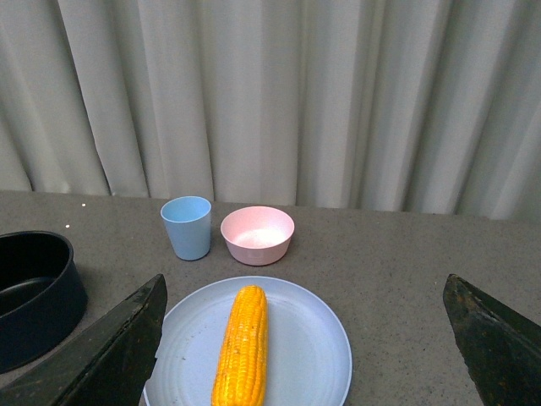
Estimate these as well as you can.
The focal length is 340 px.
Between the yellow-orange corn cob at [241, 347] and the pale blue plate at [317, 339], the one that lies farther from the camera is the pale blue plate.
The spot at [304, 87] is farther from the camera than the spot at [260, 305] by 8 in.
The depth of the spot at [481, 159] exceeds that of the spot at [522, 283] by 6 in.
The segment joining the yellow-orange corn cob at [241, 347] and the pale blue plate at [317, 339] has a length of 4 in.
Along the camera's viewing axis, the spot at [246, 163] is 27 in out.
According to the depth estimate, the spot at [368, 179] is 28 in from the camera.
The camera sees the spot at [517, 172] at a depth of 24 in.
